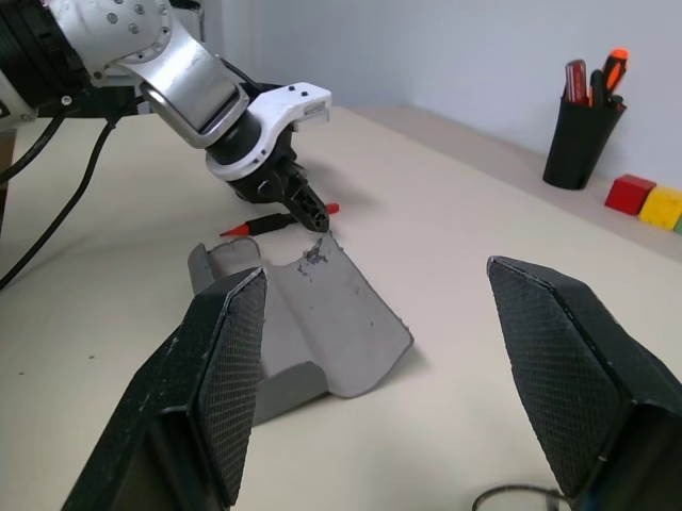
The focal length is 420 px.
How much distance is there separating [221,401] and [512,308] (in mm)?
62

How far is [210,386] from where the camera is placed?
0.063 metres

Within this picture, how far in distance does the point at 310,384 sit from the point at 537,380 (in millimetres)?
175

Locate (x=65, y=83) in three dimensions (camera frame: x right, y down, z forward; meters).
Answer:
(-0.177, -0.109, 0.274)

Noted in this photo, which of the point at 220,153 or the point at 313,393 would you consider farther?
the point at 220,153

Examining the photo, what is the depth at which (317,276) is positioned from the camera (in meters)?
0.346

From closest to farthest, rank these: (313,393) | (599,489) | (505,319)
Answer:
(599,489)
(505,319)
(313,393)

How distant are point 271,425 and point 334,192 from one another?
33.0cm

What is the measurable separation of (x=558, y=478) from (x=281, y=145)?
0.340m

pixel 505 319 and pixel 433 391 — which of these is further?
pixel 433 391

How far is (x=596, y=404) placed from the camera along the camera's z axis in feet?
0.204

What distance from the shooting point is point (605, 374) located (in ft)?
0.199

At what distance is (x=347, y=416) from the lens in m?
0.244

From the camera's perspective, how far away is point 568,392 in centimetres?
6.9

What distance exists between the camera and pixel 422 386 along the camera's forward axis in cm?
26.8

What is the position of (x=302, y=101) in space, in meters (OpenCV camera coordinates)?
(-0.029, -0.127, 0.361)

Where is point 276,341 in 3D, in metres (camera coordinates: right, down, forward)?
(-0.039, 0.060, 0.279)

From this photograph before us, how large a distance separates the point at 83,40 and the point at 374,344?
0.869 feet

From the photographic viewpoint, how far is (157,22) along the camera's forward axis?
0.277 metres

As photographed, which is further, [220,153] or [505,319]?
[220,153]

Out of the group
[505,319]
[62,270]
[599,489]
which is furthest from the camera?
[62,270]

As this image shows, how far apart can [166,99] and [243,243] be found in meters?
0.120

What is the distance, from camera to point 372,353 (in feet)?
0.890
